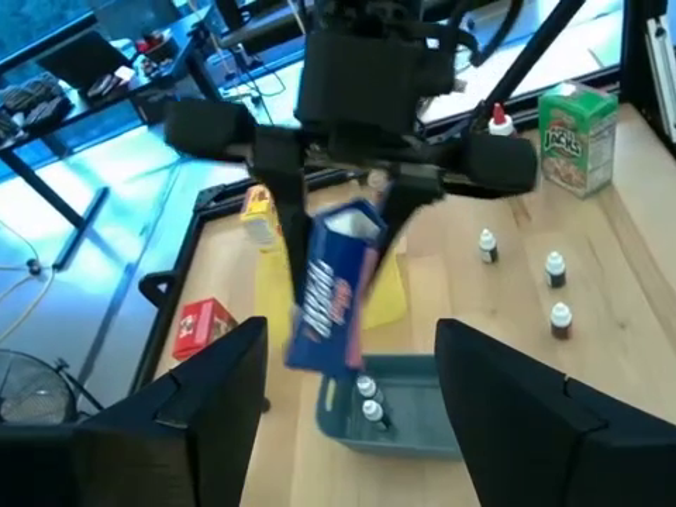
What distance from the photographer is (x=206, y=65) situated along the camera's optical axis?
225.5 cm

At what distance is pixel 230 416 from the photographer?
0.073 metres

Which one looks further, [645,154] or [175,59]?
[175,59]

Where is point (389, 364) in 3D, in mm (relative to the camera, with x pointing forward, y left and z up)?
(496, -55, -120)

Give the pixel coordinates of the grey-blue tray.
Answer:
(409, 440)

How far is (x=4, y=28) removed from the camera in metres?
2.996

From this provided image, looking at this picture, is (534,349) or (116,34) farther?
(116,34)

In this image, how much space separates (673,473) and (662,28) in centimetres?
71.2

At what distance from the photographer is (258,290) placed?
0.599m

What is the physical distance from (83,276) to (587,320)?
111.51 inches

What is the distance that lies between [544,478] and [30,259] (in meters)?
3.570

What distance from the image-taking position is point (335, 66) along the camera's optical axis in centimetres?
19.8

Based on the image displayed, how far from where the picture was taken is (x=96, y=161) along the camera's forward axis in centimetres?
384.4

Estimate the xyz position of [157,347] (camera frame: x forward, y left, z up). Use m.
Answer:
(0.671, 0.275, -0.142)

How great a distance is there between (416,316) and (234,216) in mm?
434

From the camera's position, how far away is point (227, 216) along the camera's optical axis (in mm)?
854

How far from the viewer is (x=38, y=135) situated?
209.3cm

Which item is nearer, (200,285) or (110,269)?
(200,285)
